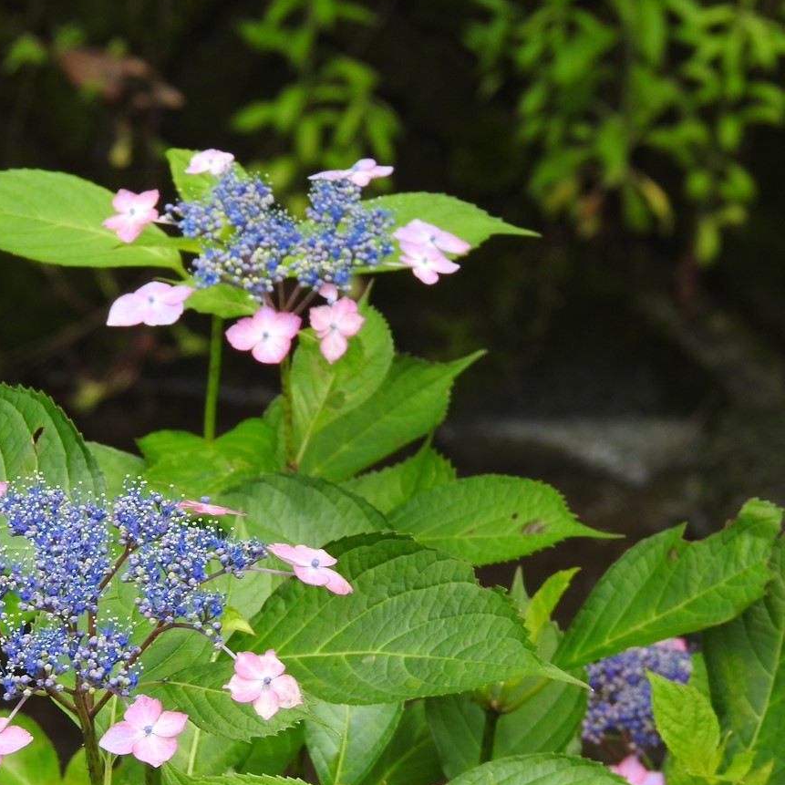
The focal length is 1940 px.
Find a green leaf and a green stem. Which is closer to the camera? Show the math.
Green leaf: at (397, 627), depth ≈ 49.4 cm
Green stem: at (213, 378), depth ≈ 60.4 cm
Comparison: 49.4 < 60.4
Closer: green leaf
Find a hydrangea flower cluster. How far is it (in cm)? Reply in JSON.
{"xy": [59, 605], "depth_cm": 46.1}
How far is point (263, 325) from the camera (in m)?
0.568
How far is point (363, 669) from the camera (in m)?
0.493
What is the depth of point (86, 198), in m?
0.627
